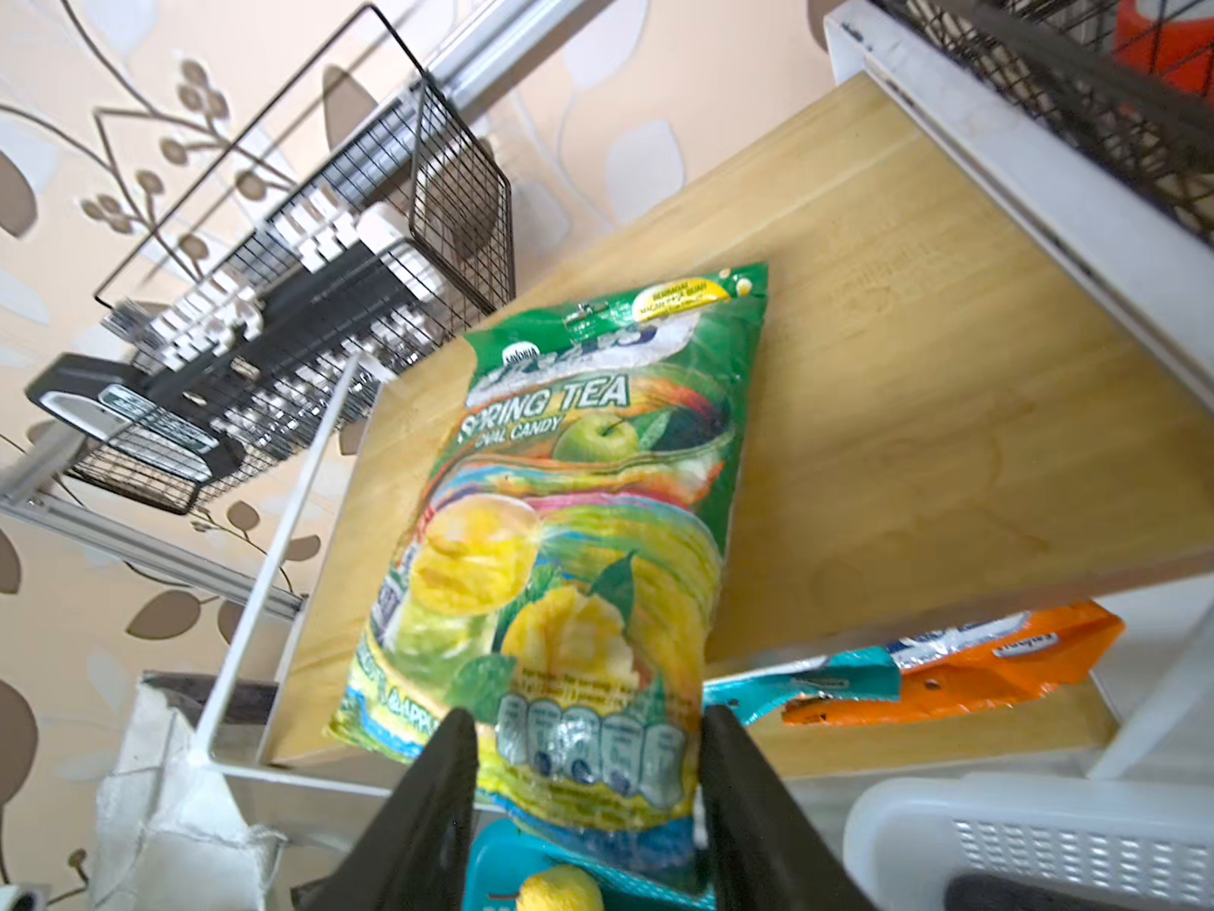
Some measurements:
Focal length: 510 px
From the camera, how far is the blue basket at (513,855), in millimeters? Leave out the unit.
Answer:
376
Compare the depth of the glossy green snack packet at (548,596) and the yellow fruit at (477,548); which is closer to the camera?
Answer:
glossy green snack packet
